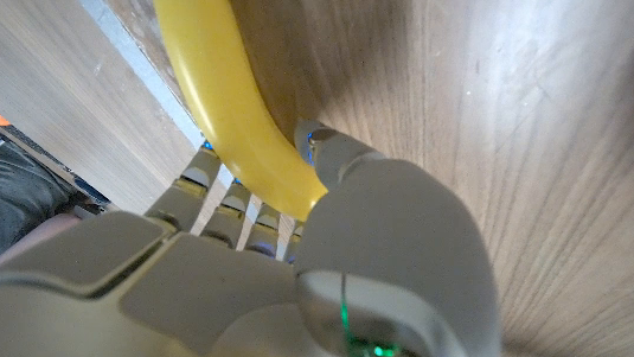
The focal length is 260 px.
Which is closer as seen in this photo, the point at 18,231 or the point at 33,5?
the point at 33,5

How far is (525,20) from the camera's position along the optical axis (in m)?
0.091

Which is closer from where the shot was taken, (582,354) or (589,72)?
(589,72)

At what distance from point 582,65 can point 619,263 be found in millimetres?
133

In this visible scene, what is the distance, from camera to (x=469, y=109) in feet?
0.388

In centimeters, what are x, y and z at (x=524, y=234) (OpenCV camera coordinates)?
(12.6, 3.2, 16.4)

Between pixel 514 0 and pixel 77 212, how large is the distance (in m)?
1.390

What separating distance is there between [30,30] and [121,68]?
2.45 inches

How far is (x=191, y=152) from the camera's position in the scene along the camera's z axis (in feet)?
0.688

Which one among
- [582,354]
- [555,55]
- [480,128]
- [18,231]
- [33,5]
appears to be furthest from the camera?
[18,231]

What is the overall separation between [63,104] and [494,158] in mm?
316

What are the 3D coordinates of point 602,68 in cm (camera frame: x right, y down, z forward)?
(9.6, -3.4, 9.5)

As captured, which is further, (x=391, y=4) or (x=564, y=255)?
(x=564, y=255)

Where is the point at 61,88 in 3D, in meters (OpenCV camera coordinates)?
(-0.199, -0.064, 0.199)

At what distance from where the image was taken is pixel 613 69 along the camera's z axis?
94mm

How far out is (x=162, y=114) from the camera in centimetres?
18.5

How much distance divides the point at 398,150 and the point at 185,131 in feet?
0.493

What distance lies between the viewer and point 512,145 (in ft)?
0.407

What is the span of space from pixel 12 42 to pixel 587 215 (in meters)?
0.365

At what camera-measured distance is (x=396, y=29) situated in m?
0.104

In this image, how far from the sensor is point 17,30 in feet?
0.545

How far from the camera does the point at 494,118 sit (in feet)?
0.386

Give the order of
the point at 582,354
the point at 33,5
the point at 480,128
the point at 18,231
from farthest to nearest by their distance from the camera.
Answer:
the point at 18,231
the point at 582,354
the point at 33,5
the point at 480,128
